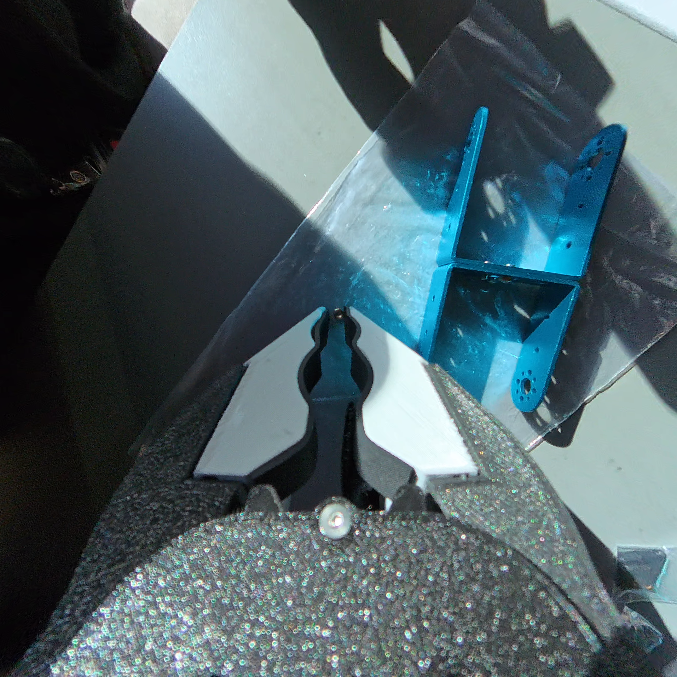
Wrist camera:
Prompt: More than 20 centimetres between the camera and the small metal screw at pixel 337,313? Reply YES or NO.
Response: NO

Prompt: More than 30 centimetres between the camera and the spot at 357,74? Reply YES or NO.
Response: NO

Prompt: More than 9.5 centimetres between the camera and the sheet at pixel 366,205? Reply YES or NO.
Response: YES

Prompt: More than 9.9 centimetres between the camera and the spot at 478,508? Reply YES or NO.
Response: NO

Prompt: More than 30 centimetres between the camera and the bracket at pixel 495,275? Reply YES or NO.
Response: NO

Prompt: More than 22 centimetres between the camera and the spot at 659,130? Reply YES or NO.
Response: NO

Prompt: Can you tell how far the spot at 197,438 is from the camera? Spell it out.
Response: Seven centimetres

